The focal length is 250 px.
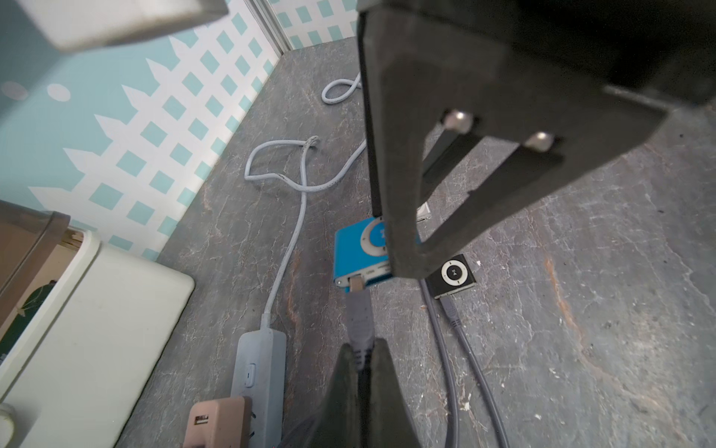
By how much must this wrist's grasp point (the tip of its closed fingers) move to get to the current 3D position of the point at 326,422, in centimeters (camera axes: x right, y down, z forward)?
(-0.9, -0.3, -3.3)

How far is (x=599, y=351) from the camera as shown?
0.605 ft

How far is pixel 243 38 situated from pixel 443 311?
2.183 feet

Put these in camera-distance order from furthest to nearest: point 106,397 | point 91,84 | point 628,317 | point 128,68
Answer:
point 128,68, point 91,84, point 106,397, point 628,317

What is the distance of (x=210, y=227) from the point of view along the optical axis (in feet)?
1.339

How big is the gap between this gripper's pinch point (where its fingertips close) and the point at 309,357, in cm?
19.0

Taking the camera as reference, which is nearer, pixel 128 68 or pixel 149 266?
pixel 149 266

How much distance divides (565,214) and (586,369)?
4.78 inches

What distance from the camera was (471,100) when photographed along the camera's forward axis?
0.049 metres

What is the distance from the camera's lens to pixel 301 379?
0.820 ft

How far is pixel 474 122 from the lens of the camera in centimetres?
5.5

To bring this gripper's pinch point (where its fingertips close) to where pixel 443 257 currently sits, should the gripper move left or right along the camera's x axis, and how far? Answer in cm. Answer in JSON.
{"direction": "right", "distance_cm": 3.0}

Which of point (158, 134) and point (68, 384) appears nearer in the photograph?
point (68, 384)

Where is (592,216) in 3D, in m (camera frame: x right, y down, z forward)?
(0.208, 0.000, 0.226)

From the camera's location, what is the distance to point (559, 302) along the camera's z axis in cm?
20.6

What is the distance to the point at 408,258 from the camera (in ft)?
0.303

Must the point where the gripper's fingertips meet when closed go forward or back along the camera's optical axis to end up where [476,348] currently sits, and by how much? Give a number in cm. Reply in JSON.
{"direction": "forward", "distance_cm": 11.6}

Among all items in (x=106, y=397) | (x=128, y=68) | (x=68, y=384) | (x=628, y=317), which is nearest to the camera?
(x=628, y=317)

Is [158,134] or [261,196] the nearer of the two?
[261,196]

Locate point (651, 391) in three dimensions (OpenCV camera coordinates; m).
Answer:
(0.194, 0.109, 0.167)

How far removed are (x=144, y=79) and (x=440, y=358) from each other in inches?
22.92

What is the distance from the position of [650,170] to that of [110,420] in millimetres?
594

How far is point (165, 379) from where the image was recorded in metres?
0.305

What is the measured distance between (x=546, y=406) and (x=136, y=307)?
16.05 inches

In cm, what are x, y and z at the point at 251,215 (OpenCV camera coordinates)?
(-17.0, -0.2, 38.5)

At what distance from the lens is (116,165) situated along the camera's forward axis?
1.311ft

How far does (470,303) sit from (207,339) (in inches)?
12.16
